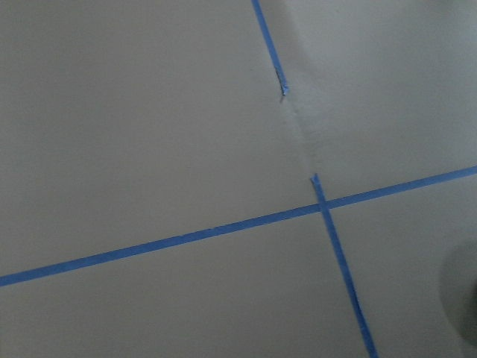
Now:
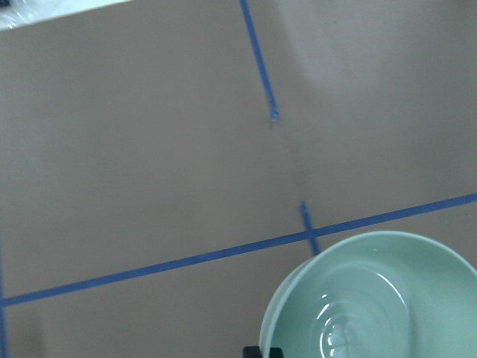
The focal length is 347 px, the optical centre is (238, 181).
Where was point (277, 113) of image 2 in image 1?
[284, 87]
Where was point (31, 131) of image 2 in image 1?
out of view
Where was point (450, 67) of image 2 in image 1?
[439, 59]
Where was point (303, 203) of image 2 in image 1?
[315, 175]
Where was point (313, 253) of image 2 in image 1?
[328, 226]
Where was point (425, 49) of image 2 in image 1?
[417, 42]
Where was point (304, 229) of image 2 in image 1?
[317, 201]
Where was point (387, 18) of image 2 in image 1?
[381, 11]
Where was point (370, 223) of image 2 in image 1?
[381, 197]
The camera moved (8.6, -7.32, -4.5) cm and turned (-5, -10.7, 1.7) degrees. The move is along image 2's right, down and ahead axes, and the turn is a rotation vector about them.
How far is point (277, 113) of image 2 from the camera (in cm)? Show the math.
Match in image 1: (284, 87)
Lens distortion: small
With the camera's turn undone = (284, 87) rotated by (5, 10.7, -1.7) degrees = (351, 46)
Disparity in x = 351 - 277 = 74 px
Pixels from centre = 351 - 238 = 113 px
Depth = (focal length * move right - pixels from centre * move ahead) / disparity = (347 * 8.6 - 113 * (-4.5)) / 74 = (2984.2 - (-508.5)) / 74 = 3492.7 / 74 = 47.2 cm
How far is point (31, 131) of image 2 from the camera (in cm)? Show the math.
Match in image 1: out of view, so can't triangulate
Estimated depth ~ 48.7 cm
